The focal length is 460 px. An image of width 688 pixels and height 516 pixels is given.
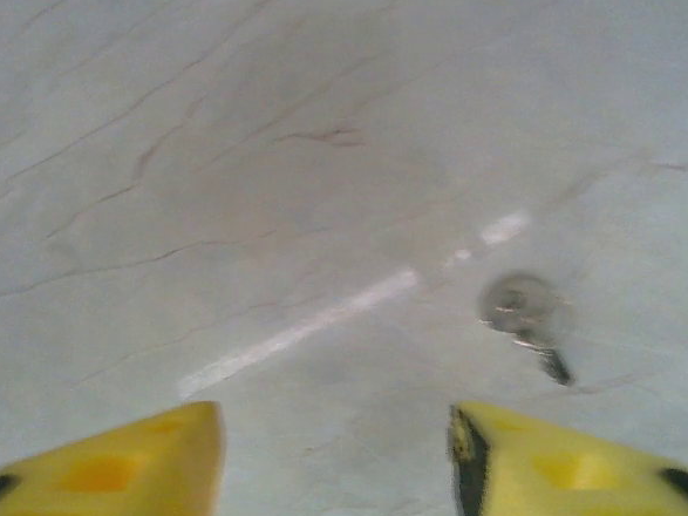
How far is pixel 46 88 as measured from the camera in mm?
109

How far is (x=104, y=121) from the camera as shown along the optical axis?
112 mm

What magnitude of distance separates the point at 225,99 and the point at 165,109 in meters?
0.015

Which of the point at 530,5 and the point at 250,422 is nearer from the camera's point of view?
the point at 530,5

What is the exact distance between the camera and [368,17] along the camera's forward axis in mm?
105

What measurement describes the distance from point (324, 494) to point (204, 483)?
9.7 cm

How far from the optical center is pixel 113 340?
0.454 ft

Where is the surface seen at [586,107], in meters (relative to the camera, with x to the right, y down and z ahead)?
(0.060, -0.037, 0.114)

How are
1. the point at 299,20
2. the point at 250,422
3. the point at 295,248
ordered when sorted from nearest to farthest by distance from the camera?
1. the point at 299,20
2. the point at 295,248
3. the point at 250,422

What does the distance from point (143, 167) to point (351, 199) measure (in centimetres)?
5.5

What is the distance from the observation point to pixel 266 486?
0.165 metres

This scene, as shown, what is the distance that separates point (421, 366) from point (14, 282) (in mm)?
124

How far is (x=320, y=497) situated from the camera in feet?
0.549

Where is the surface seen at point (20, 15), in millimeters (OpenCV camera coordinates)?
(-75, -56, 102)

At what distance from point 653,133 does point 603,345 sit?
0.064 m

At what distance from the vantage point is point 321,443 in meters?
0.157

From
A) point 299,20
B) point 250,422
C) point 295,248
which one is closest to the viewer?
point 299,20

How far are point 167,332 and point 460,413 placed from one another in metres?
0.091

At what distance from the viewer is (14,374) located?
143 millimetres

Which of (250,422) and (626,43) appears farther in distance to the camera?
(250,422)

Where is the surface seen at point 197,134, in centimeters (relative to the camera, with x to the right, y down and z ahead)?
(-3.7, -3.1, 11.4)

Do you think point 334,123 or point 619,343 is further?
point 619,343

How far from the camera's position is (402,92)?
0.112 metres
